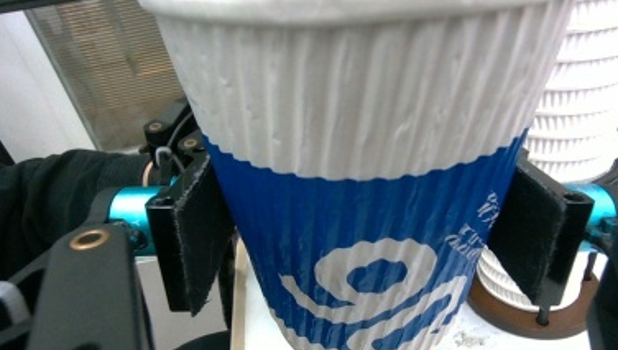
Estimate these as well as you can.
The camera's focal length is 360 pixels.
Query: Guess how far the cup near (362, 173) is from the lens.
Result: I'd estimate 2.3in.
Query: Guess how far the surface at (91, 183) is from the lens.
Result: I'd estimate 12.3in.
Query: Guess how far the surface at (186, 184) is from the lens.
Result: I'd estimate 3.2in.
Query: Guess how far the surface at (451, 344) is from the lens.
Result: I'd estimate 10.5in.
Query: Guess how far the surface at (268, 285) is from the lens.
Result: I'd estimate 3.5in.
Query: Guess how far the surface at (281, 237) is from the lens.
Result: I'd estimate 2.9in.
